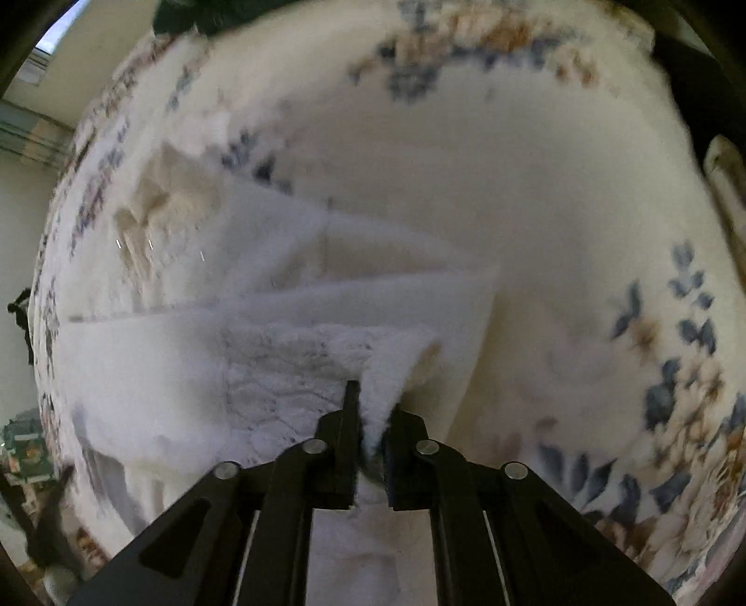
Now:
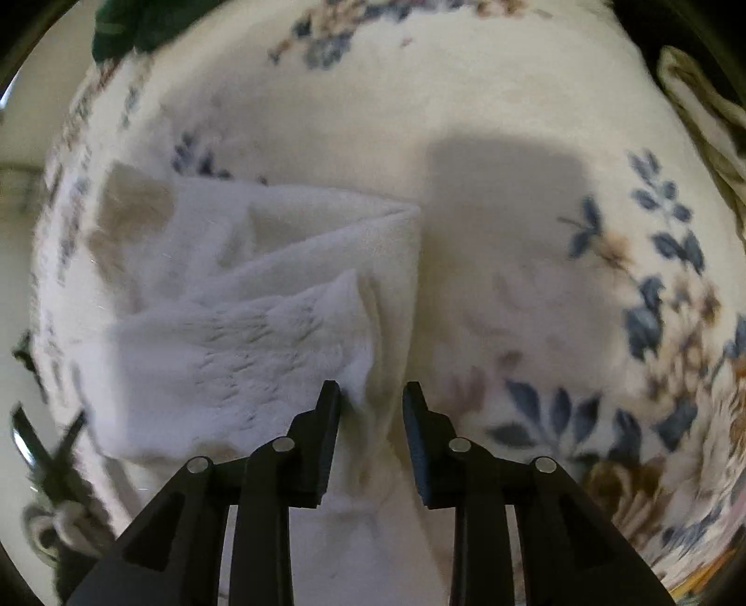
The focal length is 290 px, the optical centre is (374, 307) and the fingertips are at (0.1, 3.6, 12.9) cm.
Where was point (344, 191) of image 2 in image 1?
[427, 236]
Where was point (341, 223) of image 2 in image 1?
[419, 268]
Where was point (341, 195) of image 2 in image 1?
[423, 239]
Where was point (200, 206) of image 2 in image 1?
[253, 214]
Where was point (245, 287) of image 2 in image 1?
[301, 311]
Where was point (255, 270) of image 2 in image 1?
[315, 296]
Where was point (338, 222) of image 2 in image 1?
[416, 266]
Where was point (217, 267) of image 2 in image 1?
[268, 284]
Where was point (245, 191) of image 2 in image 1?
[311, 210]
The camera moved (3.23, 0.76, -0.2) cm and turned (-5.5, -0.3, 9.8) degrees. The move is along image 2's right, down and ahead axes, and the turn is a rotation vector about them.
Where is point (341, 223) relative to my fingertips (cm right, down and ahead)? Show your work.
Match in image 1: (419, 268)
Lens distortion: small
Corrected for the turn = (419, 268) rotated by (5.5, 0.3, -9.8) degrees = (412, 232)
Parallax in x = 412 - 341 = 71 px
Pixels from centre = 412 - 374 = 38 px
Depth = (focal length · move right - pixels from centre · move ahead) / parallax = (290 · 3.23 - 38 · (-0.2)) / 71 = (936.7 - (-7.6)) / 71 = 944.3 / 71 = 13.3 cm
Right of the camera = (x - centre x) · depth / focal length = (341 - 374) · 13.3 / 290 = -1.5 cm
Down from the camera = (y - centre y) · depth / focal length = (223 - 307) · 13.3 / 290 = -3.9 cm
Offset = (right, down, depth) - fingertips = (-1.5, -3.9, 13.3) - (0.1, 3.6, 12.9) = (-1.6, -7.5, 0.4) cm
Would closing now pinch that exact spot? no
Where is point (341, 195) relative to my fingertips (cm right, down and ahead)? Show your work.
Match in image 1: (423, 239)
Lens distortion: small
Corrected for the turn = (423, 239) rotated by (5.5, 0.3, -9.8) degrees = (411, 201)
Parallax in x = 411 - 341 = 70 px
Pixels from centre = 411 - 374 = 37 px
Depth = (focal length · move right - pixels from centre · move ahead) / parallax = (290 · 3.23 - 37 · (-0.2)) / 70 = (936.7 - (-7.4)) / 70 = 944.1 / 70 = 13.5 cm
Right of the camera ≈ -1.6 cm
Down from the camera ≈ -5.5 cm
Offset = (right, down, depth) - fingertips = (-1.6, -5.5, 13.5) - (0.1, 3.6, 12.9) = (-1.7, -9.1, 0.6) cm
Would closing now pinch that exact spot? no
